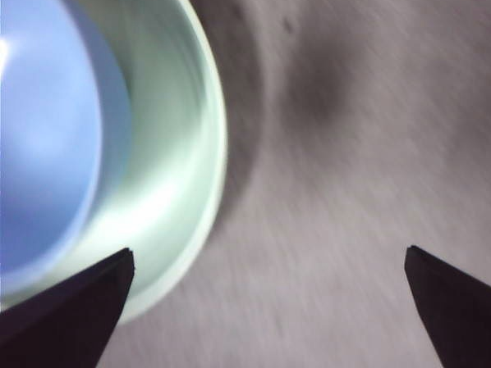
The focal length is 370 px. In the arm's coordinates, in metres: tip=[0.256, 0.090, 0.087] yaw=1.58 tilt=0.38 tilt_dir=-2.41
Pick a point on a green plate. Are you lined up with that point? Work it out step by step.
Green plate: at (159, 214)
Where the gripper would land: (303, 218)
Error right in the image ≈ -0.076 m
Error up in the image ≈ -0.002 m
Image right, in the arm's axes = (cos(yaw), sin(yaw)) = (cos(1.58), sin(1.58)) = (-0.009, 1.000)
Image up, in the arm's axes = (-sin(yaw), cos(yaw)) = (-1.000, -0.009)
Move = error right × image right + error up × image up = -0.076 × (-0.009, 1.000) + (-0.002) × (-1.000, -0.009) = (0.003, -0.076) m
Goal = tip + move = (0.256, 0.090) + (0.003, -0.076) = (0.259, 0.014) m
Length of the move = √(0.003² + (-0.076)²) = 0.076 m
Lined up (within 0.02 m)? 0.076 ≥ 0.02, so no
